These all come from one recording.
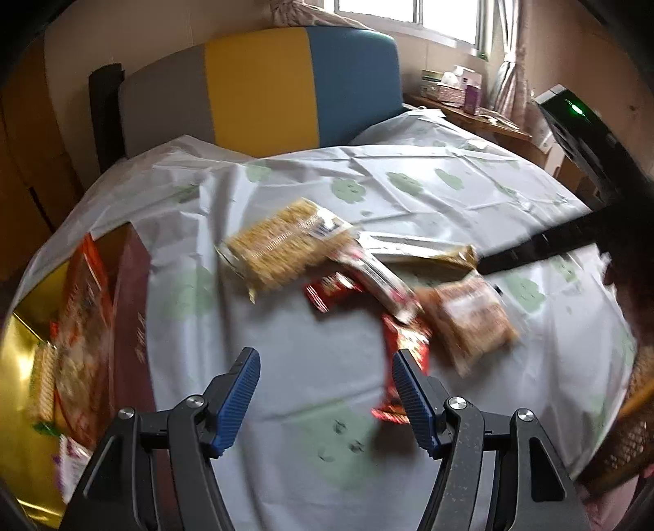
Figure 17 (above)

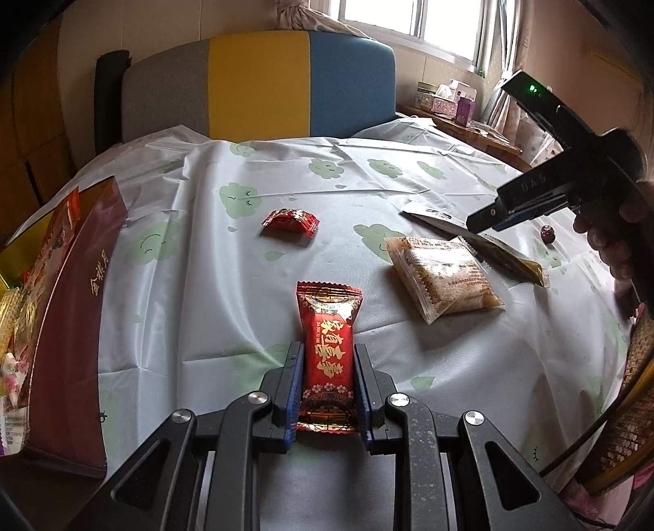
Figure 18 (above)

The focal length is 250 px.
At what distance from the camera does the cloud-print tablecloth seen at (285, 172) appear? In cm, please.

Approximately 27.3 centimetres.

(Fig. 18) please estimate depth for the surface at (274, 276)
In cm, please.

Approximately 15.7 centimetres.

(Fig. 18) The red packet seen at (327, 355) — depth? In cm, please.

Approximately 10.6 centimetres.

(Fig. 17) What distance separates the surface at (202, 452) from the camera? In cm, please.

Approximately 5.1 centimetres.

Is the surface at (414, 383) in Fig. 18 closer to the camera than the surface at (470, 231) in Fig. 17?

Yes.

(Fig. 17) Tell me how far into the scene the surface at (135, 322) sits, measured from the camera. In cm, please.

Approximately 14.5 centimetres.

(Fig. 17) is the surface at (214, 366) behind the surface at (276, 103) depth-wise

No.

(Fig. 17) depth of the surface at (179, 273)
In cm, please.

Approximately 20.5 centimetres.

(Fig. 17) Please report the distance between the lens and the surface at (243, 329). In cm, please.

Approximately 16.9 centimetres.

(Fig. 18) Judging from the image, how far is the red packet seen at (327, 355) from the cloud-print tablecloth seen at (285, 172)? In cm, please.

Approximately 23.9 centimetres.

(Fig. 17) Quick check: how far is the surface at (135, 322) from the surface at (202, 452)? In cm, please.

Approximately 14.3 centimetres.

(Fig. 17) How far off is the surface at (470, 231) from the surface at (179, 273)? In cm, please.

Approximately 31.0 centimetres.

